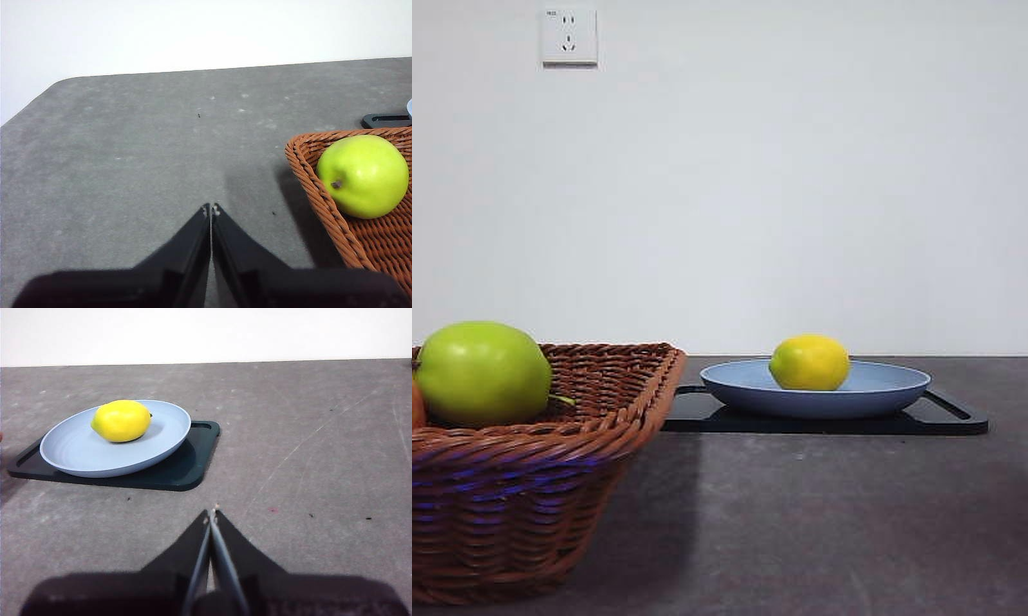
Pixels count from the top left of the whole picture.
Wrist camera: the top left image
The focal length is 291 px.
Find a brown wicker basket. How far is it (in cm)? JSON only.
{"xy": [309, 173], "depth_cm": 24.7}
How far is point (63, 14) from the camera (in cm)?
64.9
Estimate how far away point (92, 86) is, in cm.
66.7
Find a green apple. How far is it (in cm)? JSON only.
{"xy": [365, 175], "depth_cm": 23.2}
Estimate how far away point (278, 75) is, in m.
0.67
